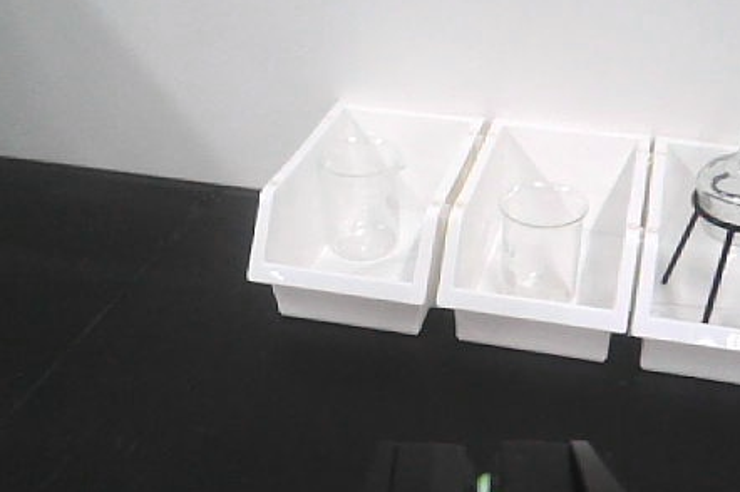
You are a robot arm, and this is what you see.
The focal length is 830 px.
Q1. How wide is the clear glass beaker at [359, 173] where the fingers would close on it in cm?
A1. 7.7 cm.

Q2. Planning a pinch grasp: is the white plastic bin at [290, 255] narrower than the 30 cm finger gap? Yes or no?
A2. Yes.

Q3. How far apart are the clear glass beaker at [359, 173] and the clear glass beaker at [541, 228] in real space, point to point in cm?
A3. 23.2 cm.

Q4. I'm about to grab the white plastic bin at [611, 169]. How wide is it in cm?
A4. 15.1 cm.

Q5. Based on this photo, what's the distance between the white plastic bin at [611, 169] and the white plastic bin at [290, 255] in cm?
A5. 32.0 cm.

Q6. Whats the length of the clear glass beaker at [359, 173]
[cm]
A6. 13.2 cm.

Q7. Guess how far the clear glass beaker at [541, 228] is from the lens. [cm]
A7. 67.0 cm.

